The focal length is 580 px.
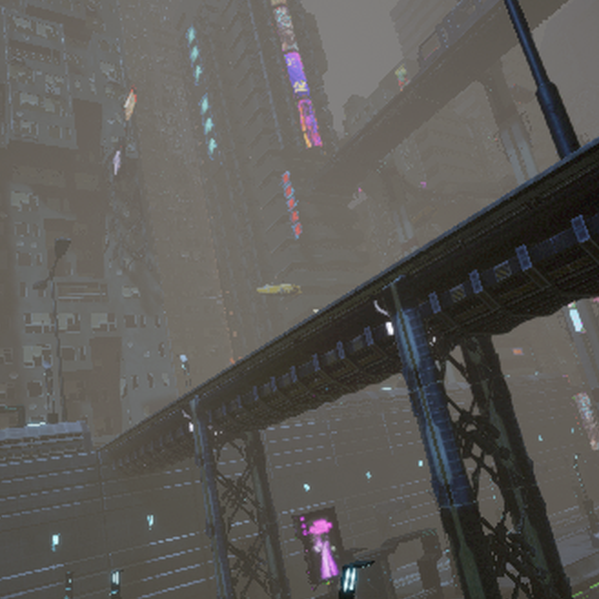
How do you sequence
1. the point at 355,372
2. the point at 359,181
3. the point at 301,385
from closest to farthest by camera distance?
the point at 355,372
the point at 301,385
the point at 359,181

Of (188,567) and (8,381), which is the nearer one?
(188,567)

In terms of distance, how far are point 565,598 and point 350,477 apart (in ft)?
104

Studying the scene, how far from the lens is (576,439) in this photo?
210 feet

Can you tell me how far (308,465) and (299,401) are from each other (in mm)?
24375

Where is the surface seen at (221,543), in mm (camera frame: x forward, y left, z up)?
(24017, 3297, -10264)

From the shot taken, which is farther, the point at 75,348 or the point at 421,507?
the point at 75,348

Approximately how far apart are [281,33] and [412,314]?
74.6 m

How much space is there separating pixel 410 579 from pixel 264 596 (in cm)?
988

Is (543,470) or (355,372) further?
(543,470)

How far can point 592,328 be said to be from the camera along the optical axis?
49.0 m

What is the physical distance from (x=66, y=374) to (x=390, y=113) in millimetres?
40650

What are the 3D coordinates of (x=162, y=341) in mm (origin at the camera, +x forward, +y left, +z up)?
(56557, 13385, -4190)

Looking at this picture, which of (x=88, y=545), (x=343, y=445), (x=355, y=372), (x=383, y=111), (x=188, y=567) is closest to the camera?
(x=355, y=372)

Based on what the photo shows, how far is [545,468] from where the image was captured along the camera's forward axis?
53.0 m

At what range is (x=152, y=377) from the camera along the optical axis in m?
54.7

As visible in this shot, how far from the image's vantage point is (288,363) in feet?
66.1

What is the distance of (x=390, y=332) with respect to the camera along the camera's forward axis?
16.3 m

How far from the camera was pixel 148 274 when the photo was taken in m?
58.5

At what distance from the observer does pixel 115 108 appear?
6023 cm

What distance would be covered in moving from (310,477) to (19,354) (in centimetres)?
2664

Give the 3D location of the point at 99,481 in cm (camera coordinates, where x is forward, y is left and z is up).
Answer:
(3516, 1232, -1124)

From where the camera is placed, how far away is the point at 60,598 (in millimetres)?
31545
